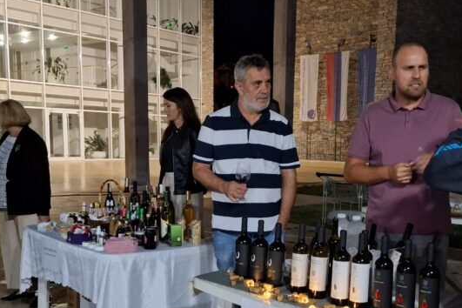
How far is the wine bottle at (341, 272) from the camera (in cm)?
241.8
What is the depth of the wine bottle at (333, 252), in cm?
268.8
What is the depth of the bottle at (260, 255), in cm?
279.0
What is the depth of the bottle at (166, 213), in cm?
382.8
